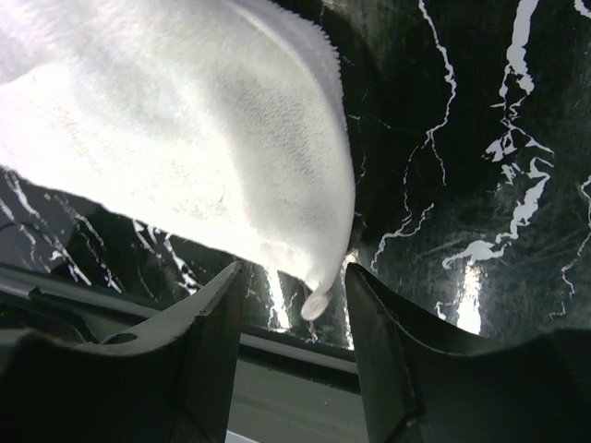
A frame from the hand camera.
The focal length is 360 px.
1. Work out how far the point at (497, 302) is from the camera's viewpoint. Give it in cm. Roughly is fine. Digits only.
14
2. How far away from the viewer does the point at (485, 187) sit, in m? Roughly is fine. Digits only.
0.12
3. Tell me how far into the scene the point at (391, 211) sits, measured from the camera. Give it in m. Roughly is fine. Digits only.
0.14
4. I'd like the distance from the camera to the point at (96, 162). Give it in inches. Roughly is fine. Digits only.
7
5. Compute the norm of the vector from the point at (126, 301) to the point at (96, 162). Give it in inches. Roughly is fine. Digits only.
5
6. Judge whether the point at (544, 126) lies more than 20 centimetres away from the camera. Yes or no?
no
